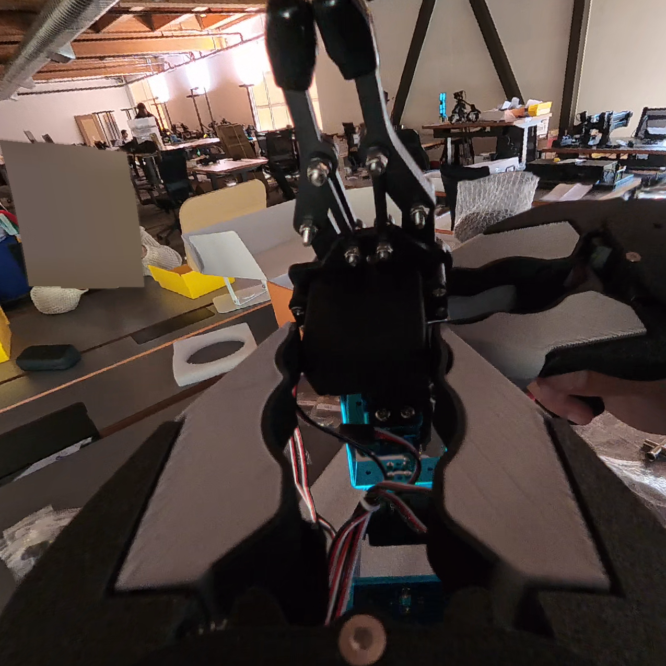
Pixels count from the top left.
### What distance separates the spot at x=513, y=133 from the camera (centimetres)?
438.9 centimetres

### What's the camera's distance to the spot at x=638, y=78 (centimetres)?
466.9 centimetres

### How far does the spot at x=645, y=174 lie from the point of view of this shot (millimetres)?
3386 millimetres

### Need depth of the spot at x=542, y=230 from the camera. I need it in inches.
7.3 inches

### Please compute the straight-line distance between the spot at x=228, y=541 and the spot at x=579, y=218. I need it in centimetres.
19.8 centimetres

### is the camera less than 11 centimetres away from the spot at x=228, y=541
yes

